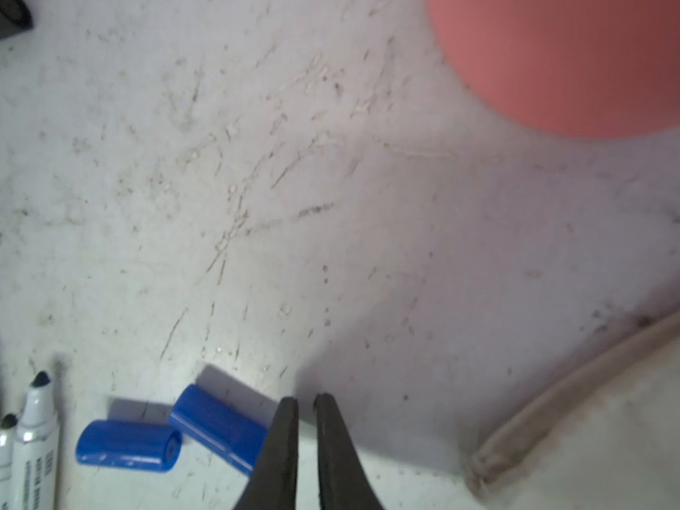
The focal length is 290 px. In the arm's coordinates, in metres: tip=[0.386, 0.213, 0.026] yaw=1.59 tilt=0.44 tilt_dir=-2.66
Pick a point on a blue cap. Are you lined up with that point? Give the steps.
Blue cap: at (219, 426)
Where the gripper would land: (303, 402)
Error right in the image ≈ -0.029 m
Error up in the image ≈ -0.007 m
Image right, in the arm's axes = (cos(yaw), sin(yaw)) = (cos(1.59), sin(1.59)) = (-0.019, 1.000)
Image up, in the arm's axes = (-sin(yaw), cos(yaw)) = (-1.000, -0.019)
Move = error right × image right + error up × image up = -0.029 × (-0.019, 1.000) + (-0.007) × (-1.000, -0.019) = (0.008, -0.029) m
New position = tip + move = (0.386, 0.213) + (0.008, -0.029) = (0.394, 0.184) m
Length of the move = √(0.008² + (-0.029)²) = 0.030 m
Lined up (within 0.02 m)? 0.030 ≥ 0.02, so no
